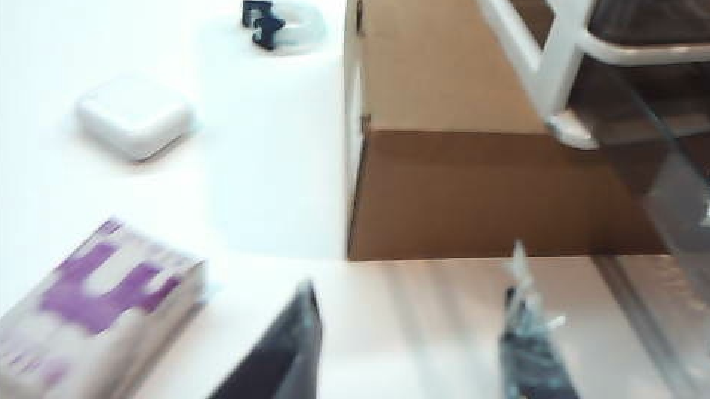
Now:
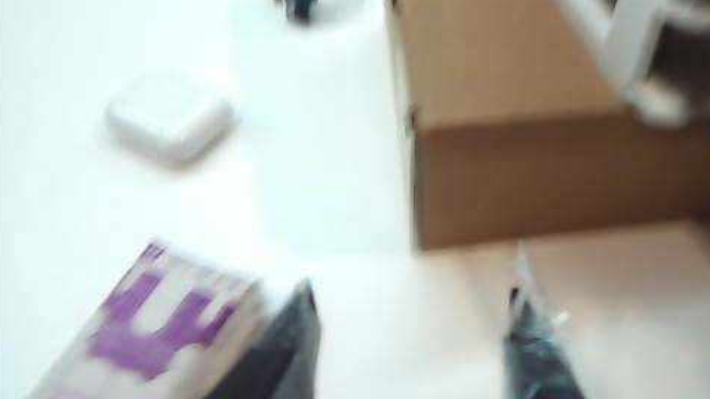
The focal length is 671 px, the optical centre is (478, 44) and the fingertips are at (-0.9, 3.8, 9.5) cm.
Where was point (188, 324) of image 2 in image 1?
[135, 290]
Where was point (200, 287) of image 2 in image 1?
[150, 260]
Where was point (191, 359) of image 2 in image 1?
[133, 321]
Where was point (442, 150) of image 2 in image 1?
[386, 153]
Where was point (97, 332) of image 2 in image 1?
[49, 290]
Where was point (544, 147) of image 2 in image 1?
[475, 162]
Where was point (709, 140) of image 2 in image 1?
[614, 166]
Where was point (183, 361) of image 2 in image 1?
[125, 322]
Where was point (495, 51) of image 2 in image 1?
[442, 74]
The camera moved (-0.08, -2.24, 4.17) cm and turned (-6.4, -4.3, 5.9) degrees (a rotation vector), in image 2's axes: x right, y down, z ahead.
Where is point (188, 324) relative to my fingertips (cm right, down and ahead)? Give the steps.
Match in image 1: (135, 290)
Lens distortion: small
Corrected for the turn = (135, 290) rotated by (6.4, 4.3, -5.9) degrees = (228, 230)
Shift in y = 230 - 324 = -94 px
Pixels from centre = 230 - 44 = 186 px
Depth = (focal length · move down - pixels from centre · move ahead) / shift = (671 · (-2.24) - 186 · 4.17) / (-94) = (-1503.04 - 775.62) / (-94) = -2278.66 / (-94) = 24.2 cm
Right of the camera ≈ -10.4 cm
Down from the camera ≈ 10.0 cm
From the fingertips = (right, down, depth) - fingertips = (-10.4, 10.0, 24.2) - (-0.9, 3.8, 9.5) = (-9.5, 6.2, 14.7) cm
Between the fingers? no
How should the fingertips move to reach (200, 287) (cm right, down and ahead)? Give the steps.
Match in image 1: (150, 260)
Lens distortion: small
Corrected for the turn = (150, 260) rotated by (6.4, 4.3, -5.9) degrees = (238, 202)
Shift in y = 202 - 287 = -85 px
Pixels from centre = 202 - 44 = 158 px
Depth = (focal length · move down - pixels from centre · move ahead) / shift = (671 · (-2.24) - 158 · 4.17) / (-85) = (-1503.04 - 658.86) / (-85) = -2161.9 / (-85) = 25.4 cm
Right of the camera ≈ -10.4 cm
Down from the camera ≈ 9.1 cm
From the fingertips = (right, down, depth) - fingertips = (-10.4, 9.1, 25.4) - (-0.9, 3.8, 9.5) = (-9.5, 5.3, 15.9) cm
Between the fingers? no
